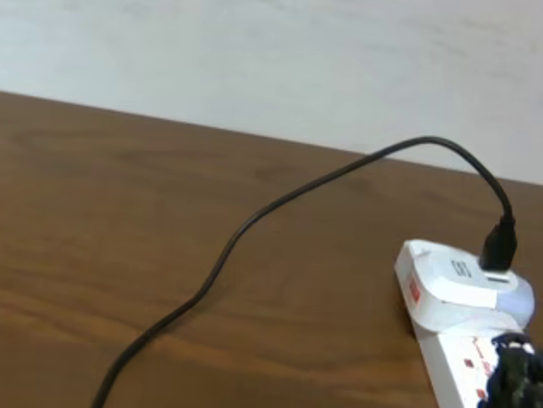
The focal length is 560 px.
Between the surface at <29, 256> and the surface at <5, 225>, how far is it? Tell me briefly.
Around 4.4 centimetres, point to point.
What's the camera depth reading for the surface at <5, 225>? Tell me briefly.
39.3 centimetres, roughly.
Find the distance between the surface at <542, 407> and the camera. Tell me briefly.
Approximately 8.6 centimetres.
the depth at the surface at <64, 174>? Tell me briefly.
47.3 centimetres or so.
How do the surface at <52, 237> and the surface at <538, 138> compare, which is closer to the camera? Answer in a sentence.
The surface at <52, 237> is the nearer one.
